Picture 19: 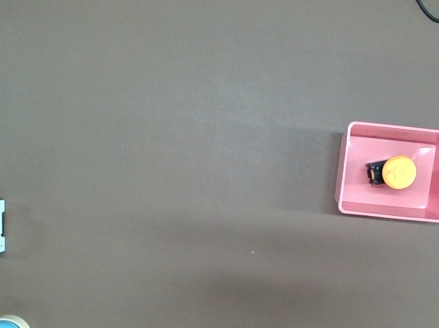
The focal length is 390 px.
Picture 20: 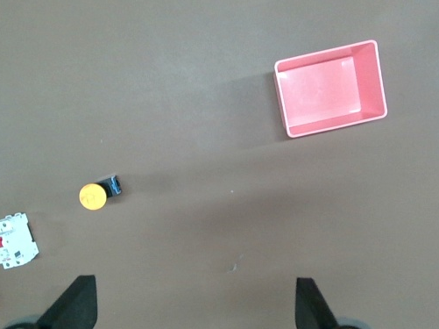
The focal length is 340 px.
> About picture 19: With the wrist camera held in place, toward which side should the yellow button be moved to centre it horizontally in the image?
Left.
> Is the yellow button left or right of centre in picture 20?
Left.
